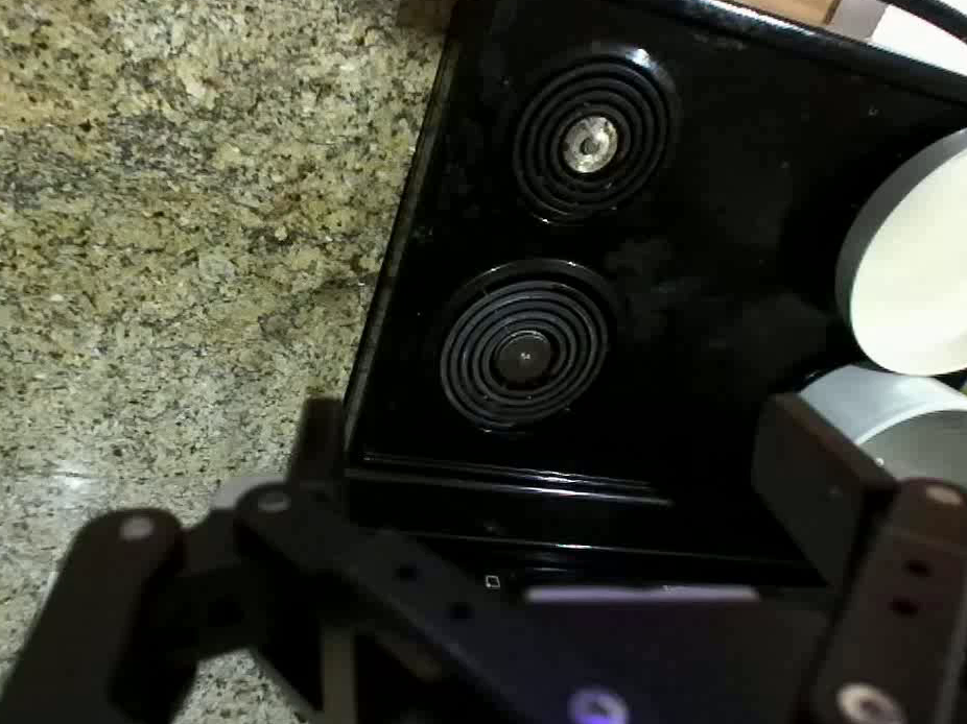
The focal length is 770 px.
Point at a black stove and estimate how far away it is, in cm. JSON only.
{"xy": [670, 134], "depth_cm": 71.1}
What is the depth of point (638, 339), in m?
0.841
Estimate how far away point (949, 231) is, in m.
0.813
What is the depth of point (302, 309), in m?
0.817
